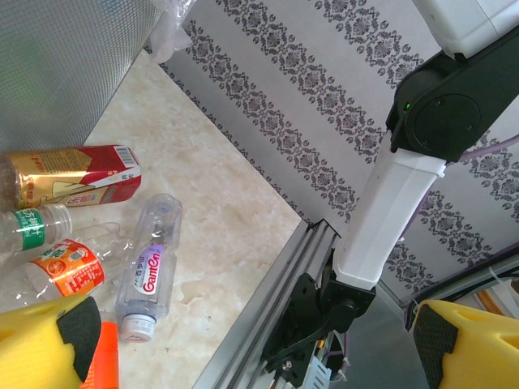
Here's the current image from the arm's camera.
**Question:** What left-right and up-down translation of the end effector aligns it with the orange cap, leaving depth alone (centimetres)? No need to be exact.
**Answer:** left by 12 / down by 17

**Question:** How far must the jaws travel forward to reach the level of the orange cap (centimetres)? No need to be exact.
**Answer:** 10

